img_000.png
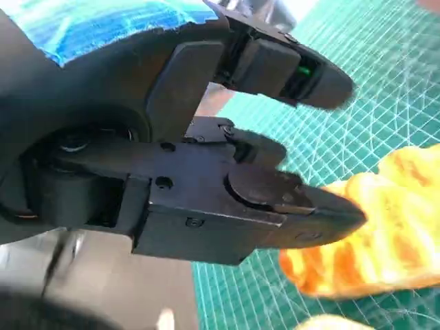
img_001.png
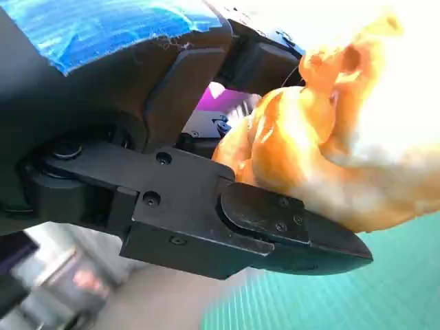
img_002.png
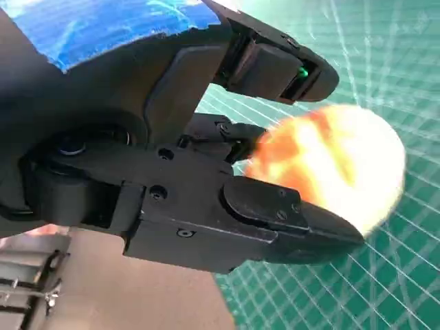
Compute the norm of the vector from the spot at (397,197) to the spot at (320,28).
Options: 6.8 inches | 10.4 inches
6.8 inches
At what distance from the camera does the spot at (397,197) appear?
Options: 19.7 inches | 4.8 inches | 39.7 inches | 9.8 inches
4.8 inches
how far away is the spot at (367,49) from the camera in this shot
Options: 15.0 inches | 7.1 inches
7.1 inches
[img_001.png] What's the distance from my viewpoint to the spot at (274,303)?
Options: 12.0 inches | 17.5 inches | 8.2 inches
12.0 inches
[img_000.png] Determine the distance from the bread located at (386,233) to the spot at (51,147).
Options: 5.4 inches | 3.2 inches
5.4 inches
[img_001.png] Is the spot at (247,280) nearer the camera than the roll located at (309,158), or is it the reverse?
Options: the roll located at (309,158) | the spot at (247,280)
the roll located at (309,158)
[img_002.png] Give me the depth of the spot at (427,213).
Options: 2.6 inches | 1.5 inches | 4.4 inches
4.4 inches
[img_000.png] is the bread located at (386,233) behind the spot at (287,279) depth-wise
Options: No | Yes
No
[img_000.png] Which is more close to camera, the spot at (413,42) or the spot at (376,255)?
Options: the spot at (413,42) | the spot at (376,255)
the spot at (376,255)
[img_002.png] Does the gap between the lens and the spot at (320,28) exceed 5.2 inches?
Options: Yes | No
Yes
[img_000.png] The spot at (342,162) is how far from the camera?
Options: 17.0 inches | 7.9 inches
7.9 inches
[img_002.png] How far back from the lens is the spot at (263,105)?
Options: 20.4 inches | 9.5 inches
9.5 inches
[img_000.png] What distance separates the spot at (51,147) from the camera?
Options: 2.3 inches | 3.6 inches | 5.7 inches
2.3 inches
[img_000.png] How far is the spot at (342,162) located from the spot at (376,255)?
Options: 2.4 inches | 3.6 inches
3.6 inches
